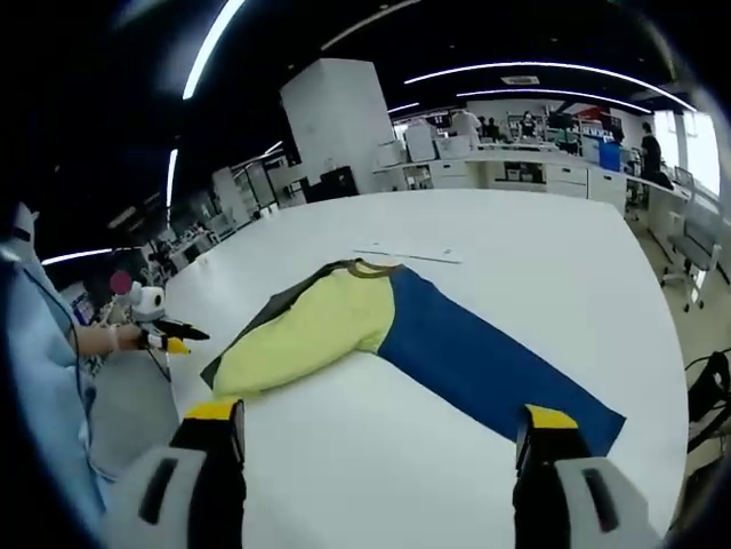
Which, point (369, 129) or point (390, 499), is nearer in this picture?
point (390, 499)

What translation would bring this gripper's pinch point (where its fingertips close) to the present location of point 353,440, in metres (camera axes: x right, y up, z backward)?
(-0.039, -0.102, -0.097)

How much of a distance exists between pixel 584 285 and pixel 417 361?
0.320 m

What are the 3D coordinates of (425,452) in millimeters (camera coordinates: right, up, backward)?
(45, -154, -196)

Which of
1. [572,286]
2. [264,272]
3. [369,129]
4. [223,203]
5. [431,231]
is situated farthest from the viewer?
[223,203]

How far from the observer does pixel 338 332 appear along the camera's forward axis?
1.195ft

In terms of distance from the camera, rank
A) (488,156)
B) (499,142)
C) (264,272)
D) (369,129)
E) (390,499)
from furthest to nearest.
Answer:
(499,142), (369,129), (488,156), (264,272), (390,499)

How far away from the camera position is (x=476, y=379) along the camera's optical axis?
0.245 m

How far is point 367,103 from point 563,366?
358.0cm

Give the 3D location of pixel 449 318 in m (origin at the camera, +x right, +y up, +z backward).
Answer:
(0.102, -0.035, -0.336)

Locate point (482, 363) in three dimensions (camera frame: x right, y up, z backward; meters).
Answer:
(0.123, -0.082, -0.260)

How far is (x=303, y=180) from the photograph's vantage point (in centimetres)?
324.3

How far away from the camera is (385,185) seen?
2979 millimetres

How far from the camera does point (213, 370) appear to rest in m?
0.373

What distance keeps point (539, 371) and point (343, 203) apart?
122.7 cm

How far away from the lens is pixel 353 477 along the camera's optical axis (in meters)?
0.188

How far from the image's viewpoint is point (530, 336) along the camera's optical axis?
268mm

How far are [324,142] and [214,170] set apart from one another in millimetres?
3857

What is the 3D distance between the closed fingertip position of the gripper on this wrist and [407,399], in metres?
0.142

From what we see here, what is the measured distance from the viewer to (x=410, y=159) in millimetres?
2383

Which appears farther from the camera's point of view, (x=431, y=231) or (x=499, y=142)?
(x=499, y=142)

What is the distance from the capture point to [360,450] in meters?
0.214

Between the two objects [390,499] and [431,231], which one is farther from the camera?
[431,231]

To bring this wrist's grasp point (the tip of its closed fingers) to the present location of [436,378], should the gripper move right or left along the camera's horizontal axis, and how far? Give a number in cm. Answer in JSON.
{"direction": "right", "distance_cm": 5.6}

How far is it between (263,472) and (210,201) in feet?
20.775

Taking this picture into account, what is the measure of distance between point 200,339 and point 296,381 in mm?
263

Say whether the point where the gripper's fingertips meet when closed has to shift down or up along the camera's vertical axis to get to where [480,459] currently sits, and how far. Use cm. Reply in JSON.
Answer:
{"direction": "down", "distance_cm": 9.9}
